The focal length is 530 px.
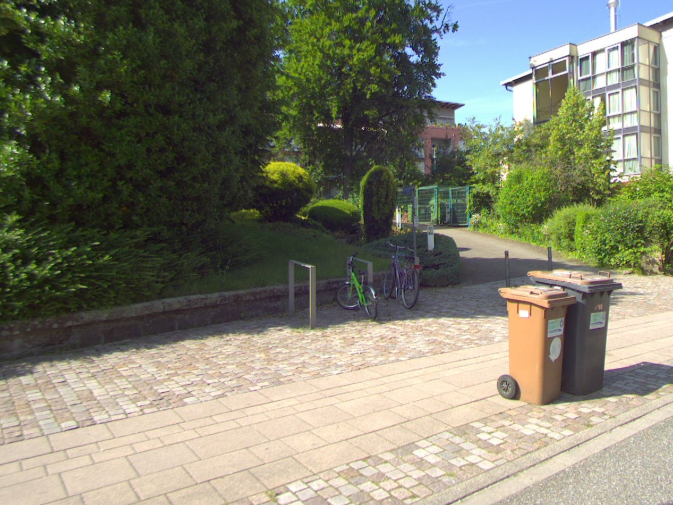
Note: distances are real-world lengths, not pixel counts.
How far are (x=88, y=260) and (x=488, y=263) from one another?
11987mm

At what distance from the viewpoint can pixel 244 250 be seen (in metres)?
10.2

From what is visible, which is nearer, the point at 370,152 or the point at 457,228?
the point at 457,228

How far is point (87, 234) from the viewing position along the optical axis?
7090mm

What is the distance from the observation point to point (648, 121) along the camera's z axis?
32.6 m

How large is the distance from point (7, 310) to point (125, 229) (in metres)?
1.98

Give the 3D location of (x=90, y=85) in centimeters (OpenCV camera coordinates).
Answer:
(-339, -224, 757)

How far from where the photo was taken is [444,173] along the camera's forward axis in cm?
3414

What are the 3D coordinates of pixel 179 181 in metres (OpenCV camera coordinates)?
(-2.43, -1.09, 8.48)

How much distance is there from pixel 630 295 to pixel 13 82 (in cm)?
1089

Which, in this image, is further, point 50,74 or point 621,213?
point 621,213

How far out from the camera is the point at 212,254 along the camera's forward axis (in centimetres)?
948

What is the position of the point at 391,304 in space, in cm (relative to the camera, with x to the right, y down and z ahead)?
(98, 88, 935)

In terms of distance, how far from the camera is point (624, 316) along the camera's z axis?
27.0ft

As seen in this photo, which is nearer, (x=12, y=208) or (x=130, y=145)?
(x=12, y=208)

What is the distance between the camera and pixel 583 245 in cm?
1716

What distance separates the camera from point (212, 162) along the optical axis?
8549mm

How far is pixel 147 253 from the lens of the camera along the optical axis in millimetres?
8090

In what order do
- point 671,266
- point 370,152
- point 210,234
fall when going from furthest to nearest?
point 370,152 > point 671,266 > point 210,234

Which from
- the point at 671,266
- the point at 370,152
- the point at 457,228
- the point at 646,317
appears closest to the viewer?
the point at 646,317

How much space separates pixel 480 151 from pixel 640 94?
13.6 metres

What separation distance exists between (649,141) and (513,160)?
13.7 metres

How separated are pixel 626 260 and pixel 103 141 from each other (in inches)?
543
